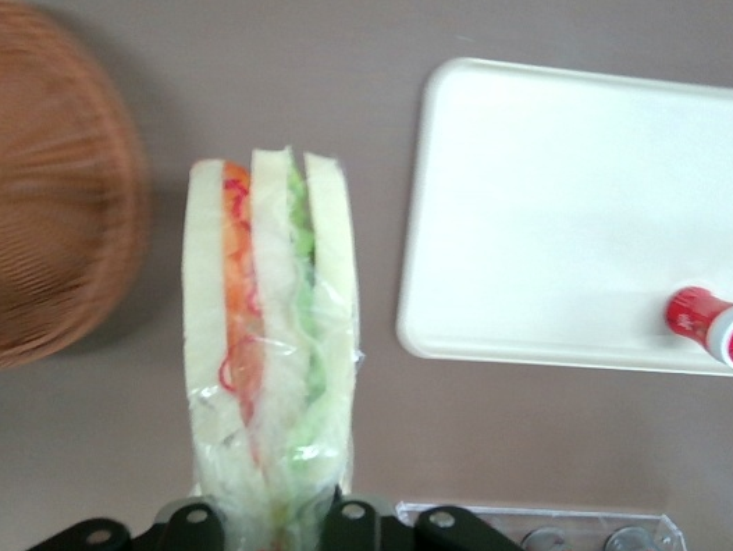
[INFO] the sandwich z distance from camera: 126 mm.
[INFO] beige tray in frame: 1.
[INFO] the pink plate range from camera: Can't see any pink plate.
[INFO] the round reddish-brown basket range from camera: 432 mm.
